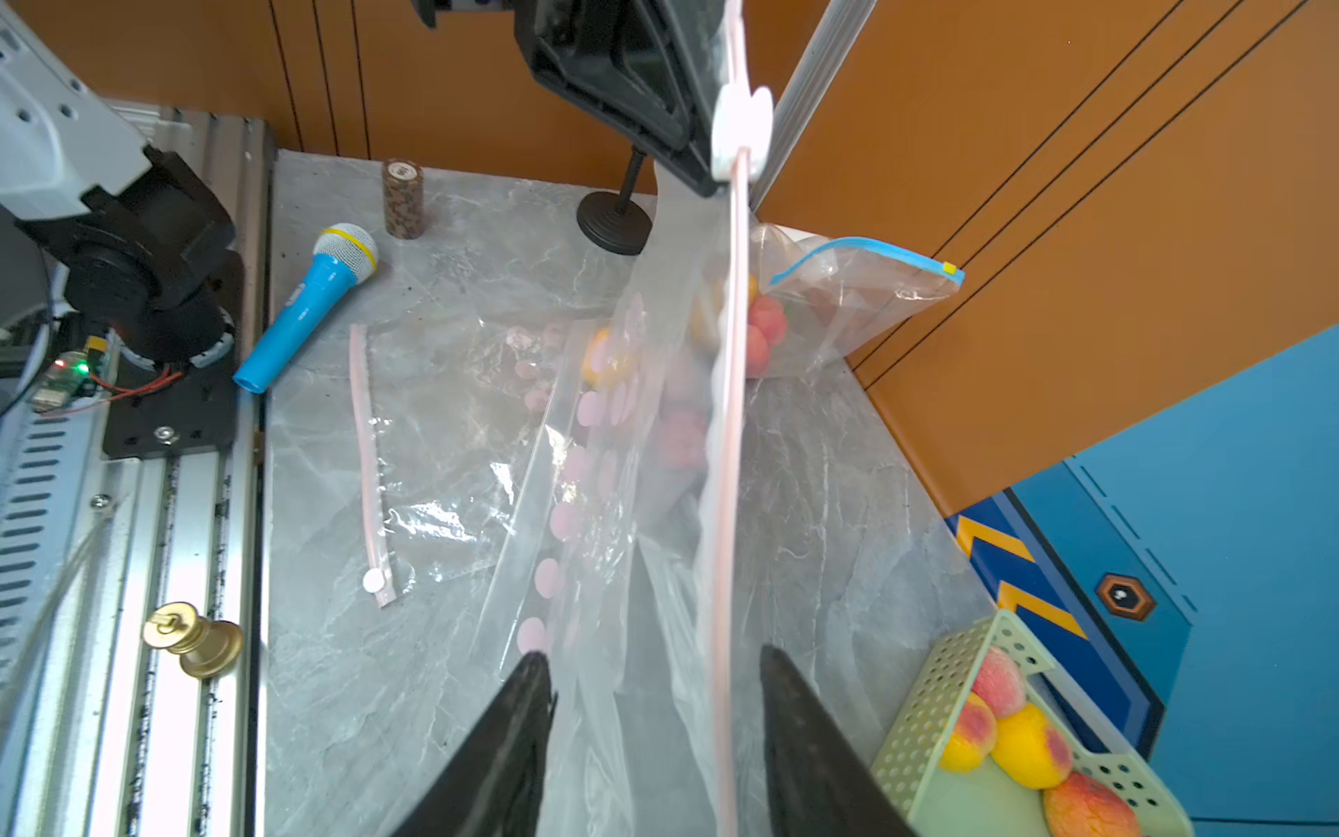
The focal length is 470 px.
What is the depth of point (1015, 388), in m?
0.561
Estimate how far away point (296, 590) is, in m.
0.333
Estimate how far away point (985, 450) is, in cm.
59.7
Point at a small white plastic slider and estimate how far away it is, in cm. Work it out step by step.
Position in the image: (741, 117)
Endpoints: (712, 131), (771, 133)
Apparent size = √((771 − 712)² + (133 − 131)²) = 59 px
Actual size ≈ 1.2 cm
Depth = focal length × actual size ÷ apparent size = 470 × 1.2 ÷ 59 = 9.6 cm
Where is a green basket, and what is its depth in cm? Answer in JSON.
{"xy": [946, 803], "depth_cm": 41.6}
